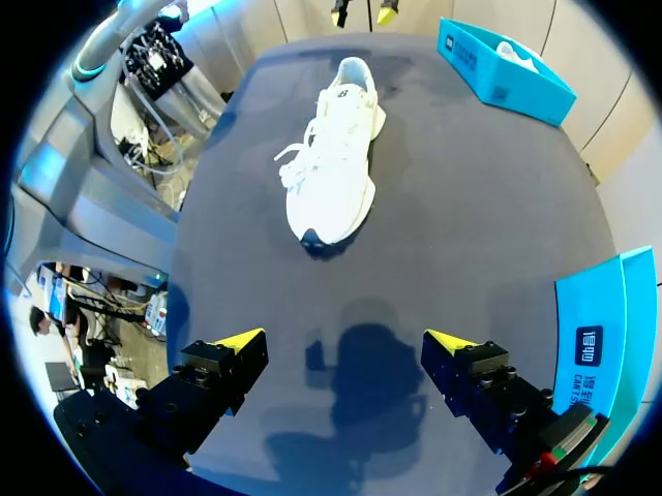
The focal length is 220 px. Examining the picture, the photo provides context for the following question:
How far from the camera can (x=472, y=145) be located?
301 mm

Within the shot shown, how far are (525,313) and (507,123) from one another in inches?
15.67

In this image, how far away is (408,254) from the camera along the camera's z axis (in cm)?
26.1

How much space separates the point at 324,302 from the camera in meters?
0.256

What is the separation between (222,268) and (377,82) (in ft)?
1.611

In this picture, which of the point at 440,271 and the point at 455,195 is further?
the point at 455,195

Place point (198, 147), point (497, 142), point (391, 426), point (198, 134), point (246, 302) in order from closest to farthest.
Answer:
point (391, 426)
point (246, 302)
point (497, 142)
point (198, 134)
point (198, 147)

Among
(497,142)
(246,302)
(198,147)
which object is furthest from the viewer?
(198,147)

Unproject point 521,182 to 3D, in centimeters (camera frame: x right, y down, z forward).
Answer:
(30.7, -12.5, 27.2)

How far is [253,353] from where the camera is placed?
0.288ft

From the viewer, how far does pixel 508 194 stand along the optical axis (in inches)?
10.56

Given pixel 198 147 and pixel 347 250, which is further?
pixel 198 147

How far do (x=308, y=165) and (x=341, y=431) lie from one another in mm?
325

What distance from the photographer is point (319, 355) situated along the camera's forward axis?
23.8 cm

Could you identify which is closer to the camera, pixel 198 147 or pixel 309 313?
pixel 309 313

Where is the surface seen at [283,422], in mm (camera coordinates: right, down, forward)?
(-81, 221, 214)

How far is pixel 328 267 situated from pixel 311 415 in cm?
19.5

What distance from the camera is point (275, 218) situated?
0.296 metres

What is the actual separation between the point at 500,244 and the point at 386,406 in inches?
10.27

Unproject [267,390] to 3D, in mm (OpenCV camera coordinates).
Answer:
(-101, 177, 229)

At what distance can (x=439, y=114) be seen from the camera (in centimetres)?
32.9

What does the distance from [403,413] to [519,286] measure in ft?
0.748

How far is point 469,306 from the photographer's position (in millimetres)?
233
